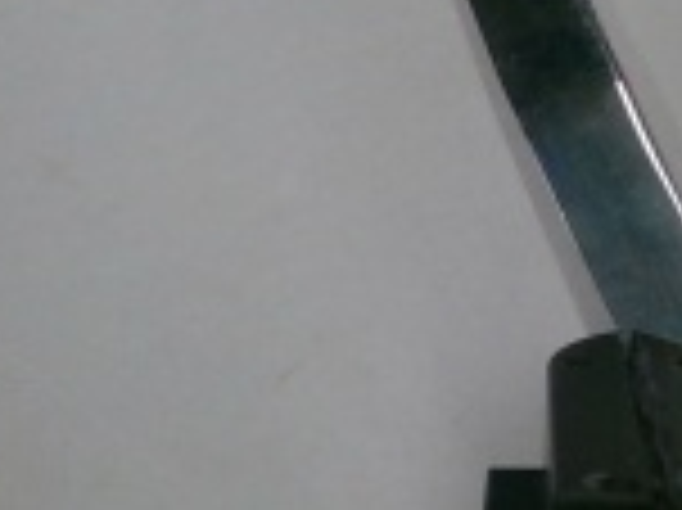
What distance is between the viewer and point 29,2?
0.16 meters

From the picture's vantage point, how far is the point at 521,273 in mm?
119

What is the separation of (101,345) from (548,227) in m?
0.06

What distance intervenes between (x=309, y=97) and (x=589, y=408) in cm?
7.1

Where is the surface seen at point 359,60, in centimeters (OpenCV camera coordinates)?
(0.3, -2.6, 13.9)

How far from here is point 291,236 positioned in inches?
5.08

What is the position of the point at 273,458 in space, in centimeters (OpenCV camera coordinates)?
(-0.7, 2.4, 11.7)

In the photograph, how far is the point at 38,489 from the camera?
122 millimetres

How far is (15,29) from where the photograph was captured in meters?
0.15

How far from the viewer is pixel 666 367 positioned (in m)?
0.09

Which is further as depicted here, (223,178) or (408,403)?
(223,178)

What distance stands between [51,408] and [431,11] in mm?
72

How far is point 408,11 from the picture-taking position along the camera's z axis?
0.14m

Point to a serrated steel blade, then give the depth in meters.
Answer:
[566, 88], 0.127 meters

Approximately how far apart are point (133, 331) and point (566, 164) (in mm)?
58

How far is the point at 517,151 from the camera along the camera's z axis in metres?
0.13

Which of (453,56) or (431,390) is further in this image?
(453,56)
